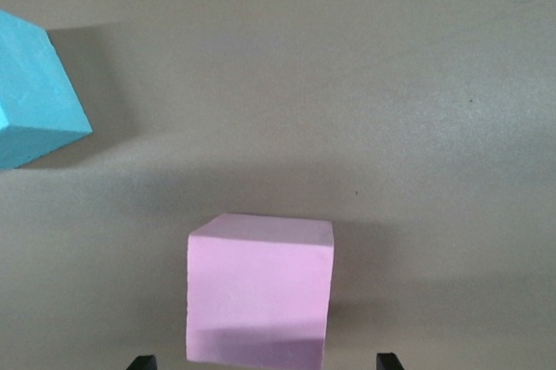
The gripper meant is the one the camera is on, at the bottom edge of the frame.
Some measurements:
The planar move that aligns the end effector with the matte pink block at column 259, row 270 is 0.3 cm left and 4.0 cm up.
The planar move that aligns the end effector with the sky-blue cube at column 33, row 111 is 11.1 cm left and 11.0 cm up.
